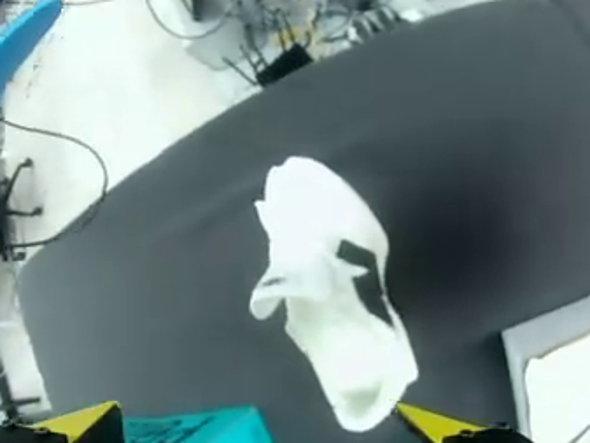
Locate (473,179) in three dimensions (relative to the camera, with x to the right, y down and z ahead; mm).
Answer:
(198, -51, 377)

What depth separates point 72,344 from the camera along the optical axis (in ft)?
2.032

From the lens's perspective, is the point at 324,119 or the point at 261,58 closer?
the point at 324,119

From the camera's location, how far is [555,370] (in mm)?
301

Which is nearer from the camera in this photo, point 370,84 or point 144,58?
point 370,84

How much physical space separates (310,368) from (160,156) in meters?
0.382

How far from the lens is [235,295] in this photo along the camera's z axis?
18.84 inches

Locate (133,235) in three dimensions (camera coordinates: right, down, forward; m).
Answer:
(-0.258, 0.018, 0.556)

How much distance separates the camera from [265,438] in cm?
43.9

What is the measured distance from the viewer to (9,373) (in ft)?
6.891

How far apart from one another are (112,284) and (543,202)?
64.4 cm

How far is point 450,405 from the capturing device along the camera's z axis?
365 mm

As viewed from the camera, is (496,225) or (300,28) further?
(300,28)

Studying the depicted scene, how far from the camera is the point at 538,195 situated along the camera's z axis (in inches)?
13.66

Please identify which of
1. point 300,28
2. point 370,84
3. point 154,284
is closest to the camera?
point 370,84

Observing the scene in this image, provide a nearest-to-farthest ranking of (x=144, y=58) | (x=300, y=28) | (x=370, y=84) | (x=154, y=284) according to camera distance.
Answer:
(x=370, y=84) → (x=154, y=284) → (x=300, y=28) → (x=144, y=58)

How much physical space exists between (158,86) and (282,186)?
4.619ft

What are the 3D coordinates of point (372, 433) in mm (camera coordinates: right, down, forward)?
(102, 257, 397)

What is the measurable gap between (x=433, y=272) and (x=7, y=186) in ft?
8.366

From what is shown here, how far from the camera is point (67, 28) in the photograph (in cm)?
193.7

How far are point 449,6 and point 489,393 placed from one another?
1.249m

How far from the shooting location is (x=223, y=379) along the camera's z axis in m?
0.480

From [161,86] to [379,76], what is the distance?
137.2 centimetres
